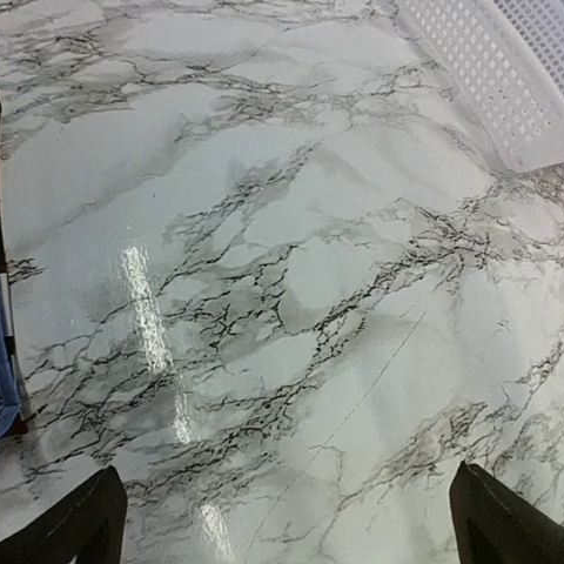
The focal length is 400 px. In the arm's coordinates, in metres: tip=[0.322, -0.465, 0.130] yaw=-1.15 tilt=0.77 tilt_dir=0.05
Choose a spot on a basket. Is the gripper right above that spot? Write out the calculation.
Basket: at (550, 102)
Going straight down, the gripper lands at: (217, 445)
Error right in the image: about 0.227 m
Error up in the image: about 0.229 m
Image right, in the arm's axes = (cos(yaw), sin(yaw)) = (cos(-1.15), sin(-1.15)) = (0.408, -0.913)
Image up, in the arm's axes = (-sin(yaw), cos(yaw)) = (0.913, 0.408)
Move = error right * image right + error up * image up = 0.227 * (0.408, -0.913) + 0.229 * (0.913, 0.408) = (0.302, -0.114) m
Target = tip + move = (0.322, -0.465) + (0.302, -0.114) = (0.624, -0.579) m
Distance to move = sqrt(0.302^2 + (-0.114)^2) = 0.323 m
Lined up (within 0.02 m)? 0.323 >= 0.02, so no
